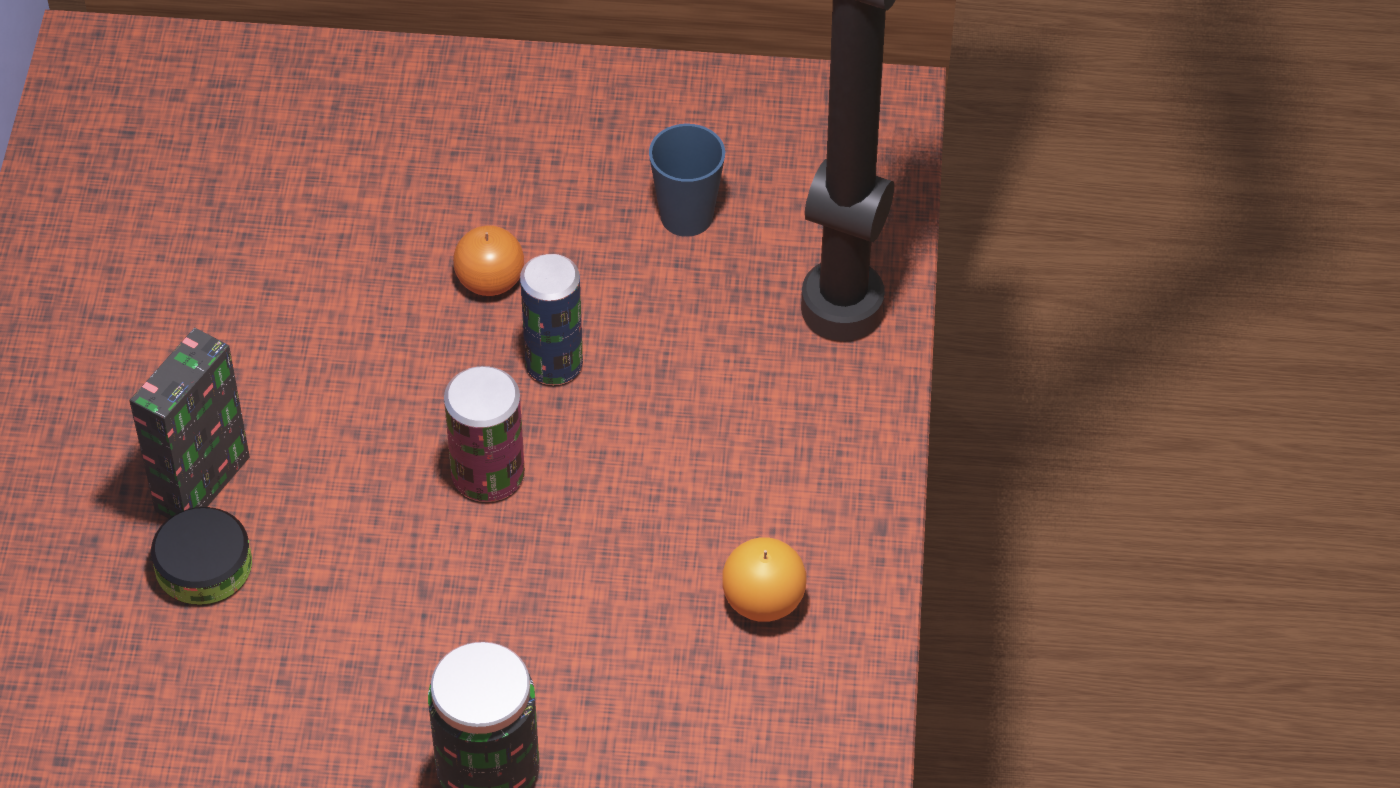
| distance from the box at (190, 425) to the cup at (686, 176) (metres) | 0.6 |
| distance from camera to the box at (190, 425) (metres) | 2.7 |
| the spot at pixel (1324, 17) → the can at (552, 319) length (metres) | 1.8 |
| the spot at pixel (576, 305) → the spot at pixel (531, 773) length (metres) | 0.4 |
